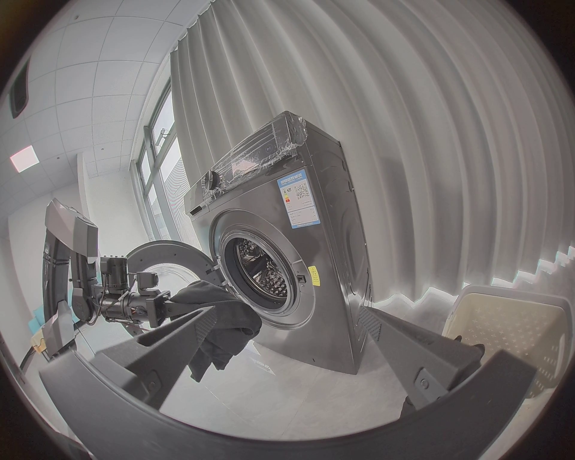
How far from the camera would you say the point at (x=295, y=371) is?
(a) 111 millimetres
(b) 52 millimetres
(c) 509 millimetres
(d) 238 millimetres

c

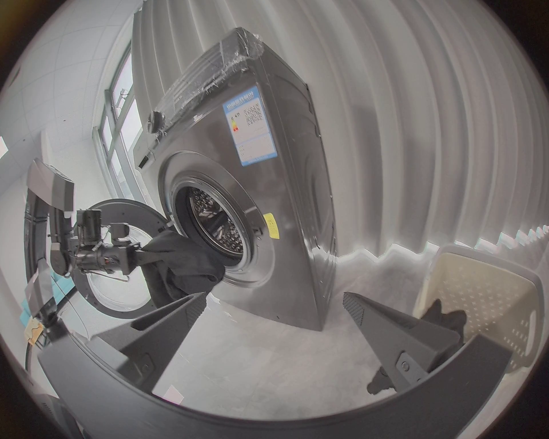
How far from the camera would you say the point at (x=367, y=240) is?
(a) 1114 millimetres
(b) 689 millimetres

b

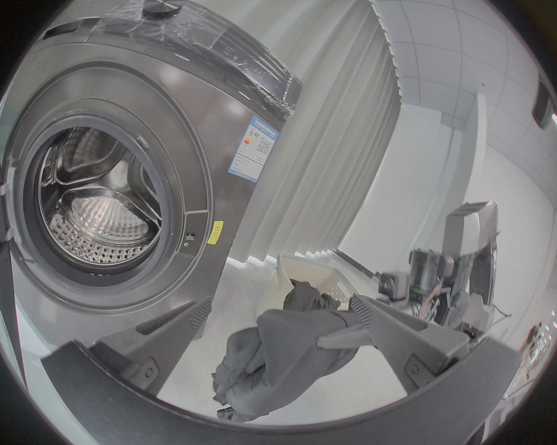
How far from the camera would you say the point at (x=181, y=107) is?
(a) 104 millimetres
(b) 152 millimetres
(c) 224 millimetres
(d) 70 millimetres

b

